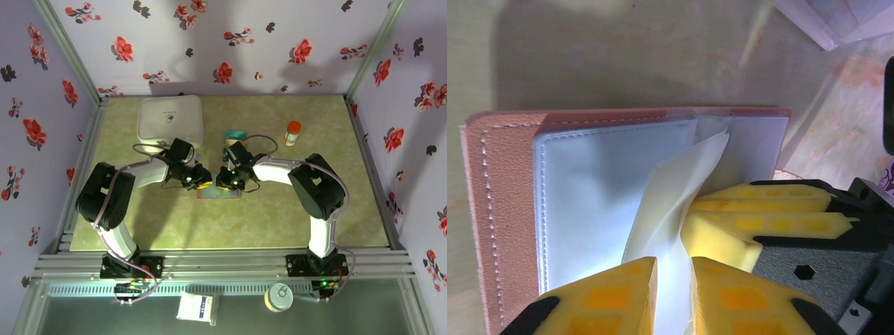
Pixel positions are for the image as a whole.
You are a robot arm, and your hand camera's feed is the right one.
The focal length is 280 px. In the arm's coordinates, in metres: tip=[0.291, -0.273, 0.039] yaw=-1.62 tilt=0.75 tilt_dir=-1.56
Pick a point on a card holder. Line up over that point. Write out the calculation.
Card holder: pixel (587, 203)
Spot straight below the gripper: (643, 228)
Offset right in the picture ~ -0.019 m
Offset up in the picture ~ 0.017 m
Picture right, in the arm's axes = (cos(yaw), sin(yaw)) = (cos(-1.62), sin(-1.62)) = (-0.049, -0.999)
Picture up, in the arm's axes = (-sin(yaw), cos(yaw)) = (0.999, -0.049)
Move = offset right * picture right + offset up * picture up = -0.019 * (-0.049, -0.999) + 0.017 * (0.999, -0.049) = (0.018, 0.018) m
New position = tip + move = (0.291, -0.273) + (0.018, 0.018) = (0.309, -0.255) m
Length of the move = sqrt(0.018**2 + 0.018**2) = 0.025 m
Lined up before moving (within 0.02 m)? 0.025 >= 0.02, so no
